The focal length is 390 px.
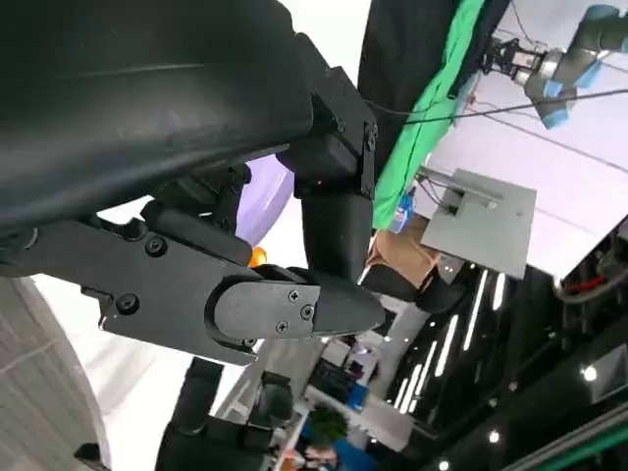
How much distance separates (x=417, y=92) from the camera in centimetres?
78.8

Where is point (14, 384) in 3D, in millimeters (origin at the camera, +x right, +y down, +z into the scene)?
(-947, 459, 1186)

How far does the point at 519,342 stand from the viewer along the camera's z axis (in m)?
4.039

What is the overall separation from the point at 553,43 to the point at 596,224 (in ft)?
3.317

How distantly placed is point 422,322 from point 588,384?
308.3 cm

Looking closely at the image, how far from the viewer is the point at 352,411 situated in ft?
18.473

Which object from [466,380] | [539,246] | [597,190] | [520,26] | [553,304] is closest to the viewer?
[520,26]

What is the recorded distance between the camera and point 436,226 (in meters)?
1.404

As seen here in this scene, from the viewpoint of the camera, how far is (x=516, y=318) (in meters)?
4.220

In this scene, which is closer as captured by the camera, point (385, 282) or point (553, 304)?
point (385, 282)

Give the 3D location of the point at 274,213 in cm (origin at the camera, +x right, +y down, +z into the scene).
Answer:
(-5.4, -2.8, 46.5)

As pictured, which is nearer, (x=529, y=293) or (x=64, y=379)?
(x=64, y=379)

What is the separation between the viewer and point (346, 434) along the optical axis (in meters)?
5.369

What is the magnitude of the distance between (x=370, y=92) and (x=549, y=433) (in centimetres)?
350.4

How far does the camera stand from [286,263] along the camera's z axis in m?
0.703

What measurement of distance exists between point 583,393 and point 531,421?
595 mm

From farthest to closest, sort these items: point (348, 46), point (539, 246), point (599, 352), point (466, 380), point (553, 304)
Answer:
point (466, 380), point (553, 304), point (599, 352), point (539, 246), point (348, 46)

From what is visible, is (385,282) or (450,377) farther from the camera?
(450,377)

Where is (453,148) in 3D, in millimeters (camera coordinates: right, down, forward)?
(770, -508, 2206)

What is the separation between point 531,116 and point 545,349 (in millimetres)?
2634

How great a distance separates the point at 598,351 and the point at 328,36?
3461 millimetres

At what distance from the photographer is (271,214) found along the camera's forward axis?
46.3 centimetres

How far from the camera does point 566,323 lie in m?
3.680
